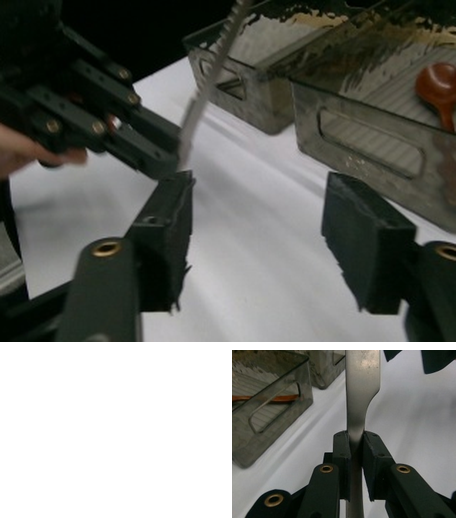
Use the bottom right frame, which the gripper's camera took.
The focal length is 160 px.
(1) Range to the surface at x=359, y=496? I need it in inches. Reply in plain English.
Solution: From where the picture was taken, the surface at x=359, y=496 is about 3.9 inches away.
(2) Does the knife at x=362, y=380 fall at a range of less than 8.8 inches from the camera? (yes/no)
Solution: Yes
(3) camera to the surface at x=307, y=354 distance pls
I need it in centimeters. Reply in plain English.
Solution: The surface at x=307, y=354 is at a depth of 25.1 centimeters.
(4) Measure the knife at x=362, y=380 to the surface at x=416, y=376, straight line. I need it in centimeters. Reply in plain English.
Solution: The distance from the knife at x=362, y=380 to the surface at x=416, y=376 is 29.3 centimeters.
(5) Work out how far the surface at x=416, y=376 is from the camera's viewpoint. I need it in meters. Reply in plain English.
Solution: The distance between the lens and the surface at x=416, y=376 is 0.336 meters.
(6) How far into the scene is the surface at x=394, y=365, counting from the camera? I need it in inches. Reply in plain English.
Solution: The z-distance from the camera to the surface at x=394, y=365 is 14.2 inches.
